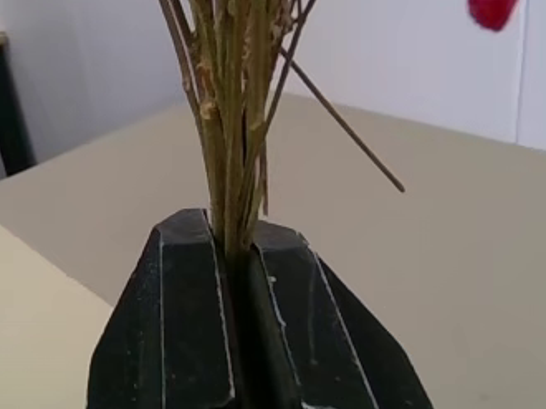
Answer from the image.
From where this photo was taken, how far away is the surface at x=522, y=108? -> 0.624 m
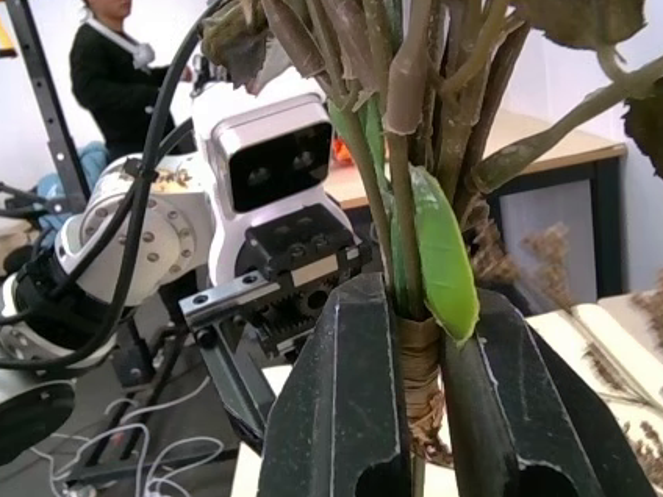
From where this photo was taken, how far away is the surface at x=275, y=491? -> 0.061 m
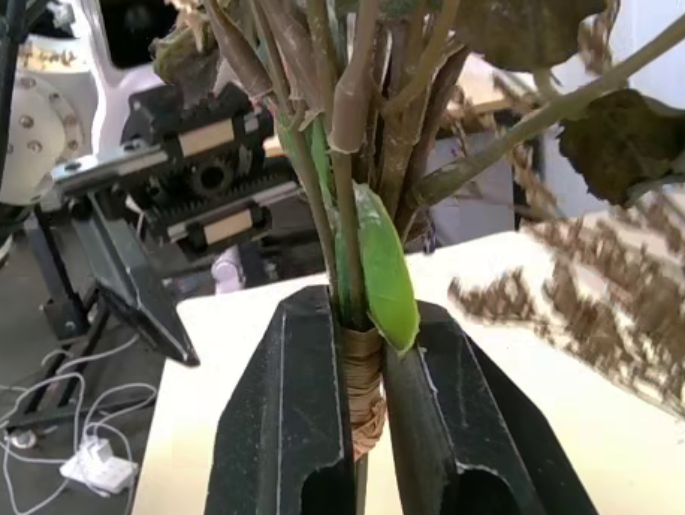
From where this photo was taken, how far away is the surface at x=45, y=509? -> 1.307 m
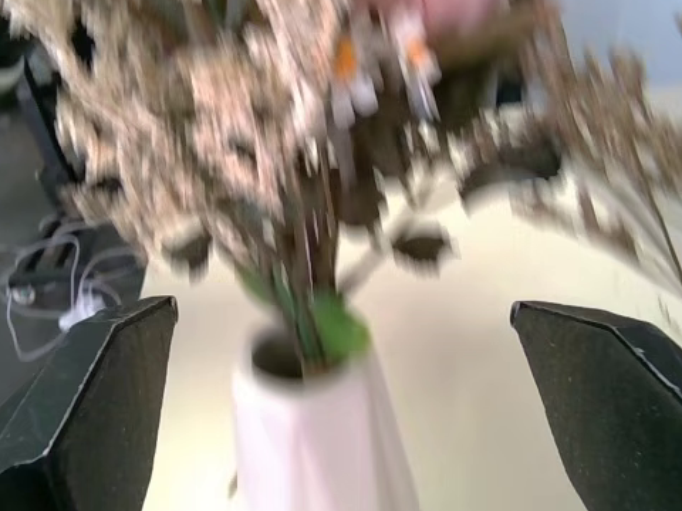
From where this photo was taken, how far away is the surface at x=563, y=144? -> 0.126 m
